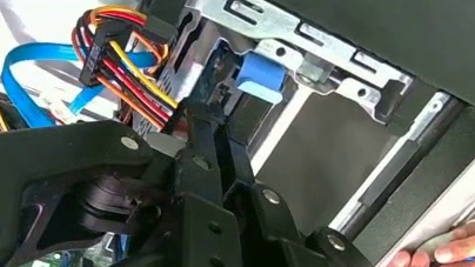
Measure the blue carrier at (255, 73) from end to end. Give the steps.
Actual size ≈ 1.7 cm
Edge pixels: (240, 68), (283, 85)
Size in pixels = sqrt((283 - 240)^2 + (85 - 68)^2) = 46 px
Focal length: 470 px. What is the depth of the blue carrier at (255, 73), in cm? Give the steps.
Depth = focal length * actual size / size in pixels = 470 * 1.7 / 46 = 17.4 cm
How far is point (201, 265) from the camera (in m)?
0.080
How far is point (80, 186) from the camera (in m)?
0.105
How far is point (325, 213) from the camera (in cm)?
20.7
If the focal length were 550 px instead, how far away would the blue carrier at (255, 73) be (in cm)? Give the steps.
Depth = focal length * actual size / size in pixels = 550 * 1.7 / 46 = 20.3 cm
